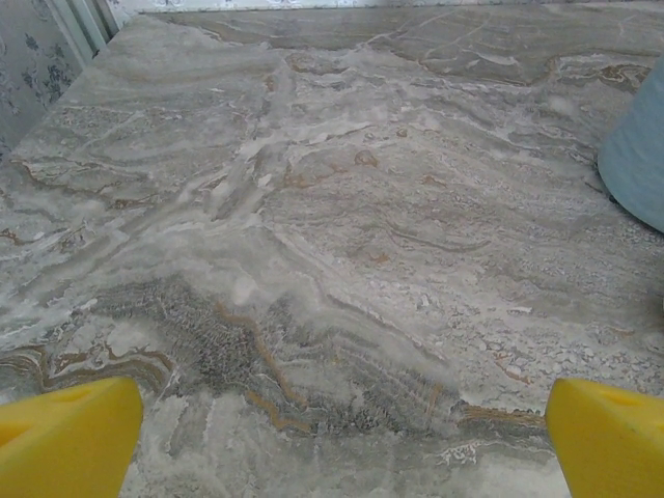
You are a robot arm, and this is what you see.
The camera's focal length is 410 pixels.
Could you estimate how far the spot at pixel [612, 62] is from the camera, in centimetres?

About 30.0 cm.

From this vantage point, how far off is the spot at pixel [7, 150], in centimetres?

I'd say 32.7 cm.

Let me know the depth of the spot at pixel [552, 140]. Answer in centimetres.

I'd say 24.7 cm.

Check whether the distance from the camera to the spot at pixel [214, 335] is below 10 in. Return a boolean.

True

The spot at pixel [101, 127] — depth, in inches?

Estimated at 11.1 in.

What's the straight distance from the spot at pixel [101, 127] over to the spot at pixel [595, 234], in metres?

Somewhere around 0.314 m.

